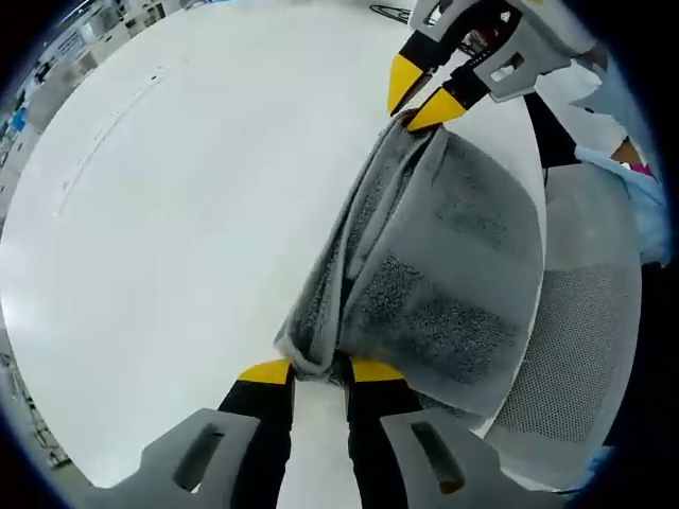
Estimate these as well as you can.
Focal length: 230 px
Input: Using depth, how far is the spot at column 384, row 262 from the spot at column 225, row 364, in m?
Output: 0.117 meters
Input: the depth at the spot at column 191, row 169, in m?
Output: 0.143 meters
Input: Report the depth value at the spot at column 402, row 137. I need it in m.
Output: 0.144 meters
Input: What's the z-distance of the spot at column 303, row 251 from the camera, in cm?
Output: 14.3 centimeters
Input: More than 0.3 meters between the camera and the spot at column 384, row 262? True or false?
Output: false
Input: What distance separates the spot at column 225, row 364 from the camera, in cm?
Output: 12.2 centimeters
